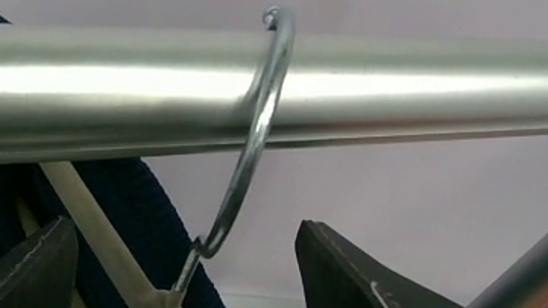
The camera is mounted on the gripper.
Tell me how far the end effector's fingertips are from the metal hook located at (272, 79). 6.7 centimetres
